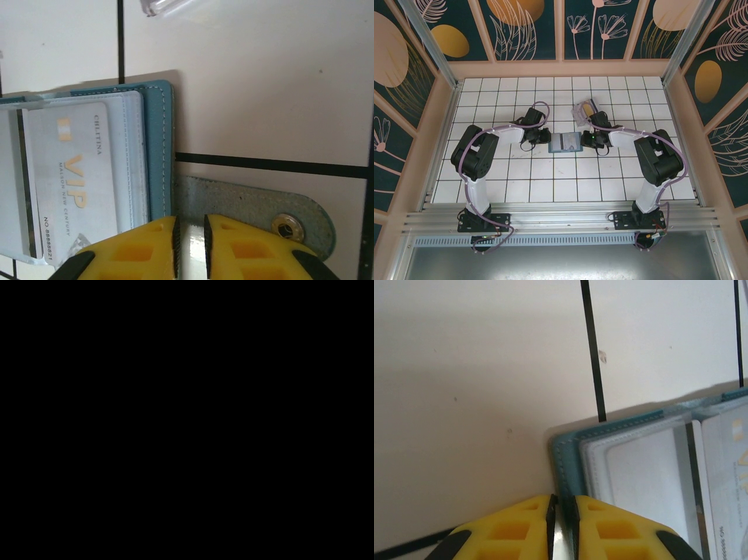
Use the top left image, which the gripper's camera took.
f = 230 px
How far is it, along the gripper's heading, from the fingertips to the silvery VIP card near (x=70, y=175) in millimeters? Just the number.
28

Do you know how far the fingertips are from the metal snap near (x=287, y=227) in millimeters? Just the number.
36

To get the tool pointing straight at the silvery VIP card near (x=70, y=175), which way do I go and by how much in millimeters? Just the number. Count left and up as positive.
(61, 6)

